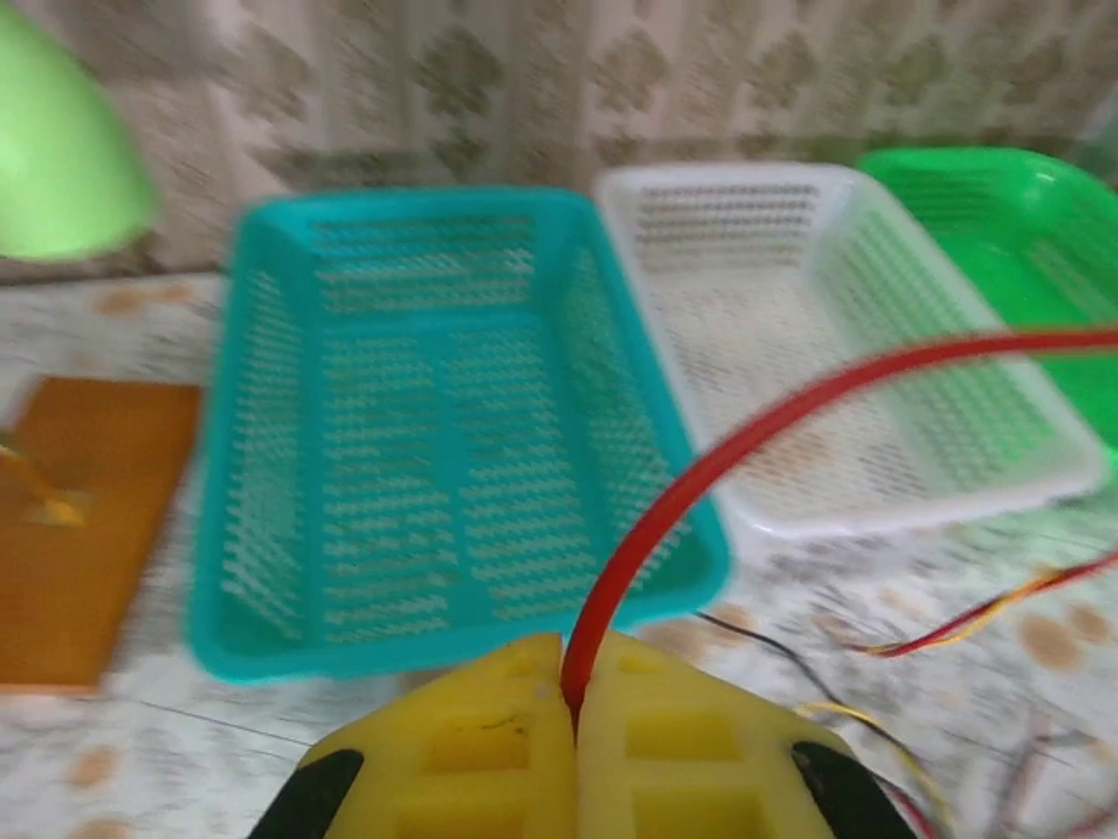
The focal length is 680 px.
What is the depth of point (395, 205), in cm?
50.3
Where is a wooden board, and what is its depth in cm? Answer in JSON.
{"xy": [110, 441], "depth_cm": 44.9}
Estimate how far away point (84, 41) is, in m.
0.445
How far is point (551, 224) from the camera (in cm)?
53.7
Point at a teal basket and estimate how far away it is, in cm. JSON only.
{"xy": [444, 429], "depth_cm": 50.3}
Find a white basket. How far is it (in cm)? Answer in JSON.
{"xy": [774, 271], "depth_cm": 65.0}
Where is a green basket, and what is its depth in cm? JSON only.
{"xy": [1026, 222], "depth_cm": 70.9}
